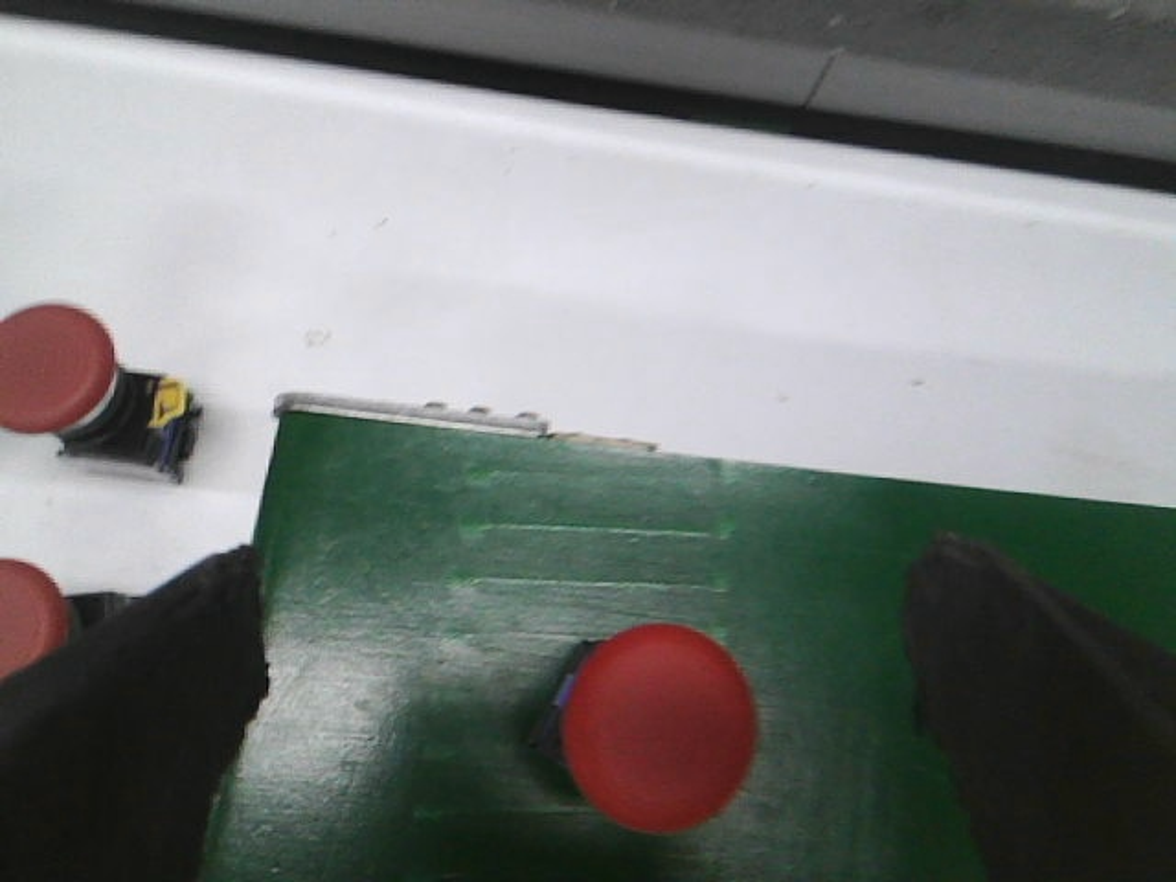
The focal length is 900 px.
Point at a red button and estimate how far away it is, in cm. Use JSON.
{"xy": [658, 715], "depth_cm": 17.6}
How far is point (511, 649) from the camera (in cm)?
24.4
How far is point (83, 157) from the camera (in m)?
0.353
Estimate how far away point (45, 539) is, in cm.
30.1
